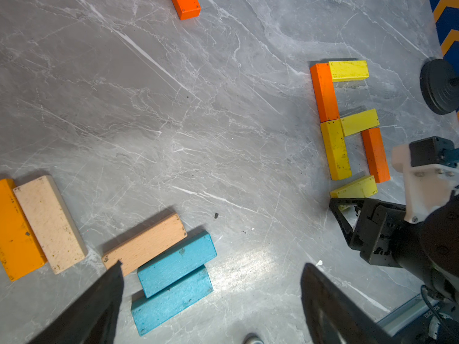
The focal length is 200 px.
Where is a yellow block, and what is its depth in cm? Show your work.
Location: (333, 134)
Endpoints: (329, 121), (342, 179)
Size in pixels = √((342 - 329)² + (179 - 121)²) = 59 px
Physical size ≈ 9.0 cm
Depth = focal length × physical size / size in pixels = 200 × 9.0 / 59 = 30.5 cm
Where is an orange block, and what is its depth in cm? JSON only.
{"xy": [371, 135], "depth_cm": 35.8}
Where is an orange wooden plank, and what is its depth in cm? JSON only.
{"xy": [20, 253], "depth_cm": 19.3}
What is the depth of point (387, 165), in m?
0.384
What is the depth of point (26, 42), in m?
0.223
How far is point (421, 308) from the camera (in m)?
0.373
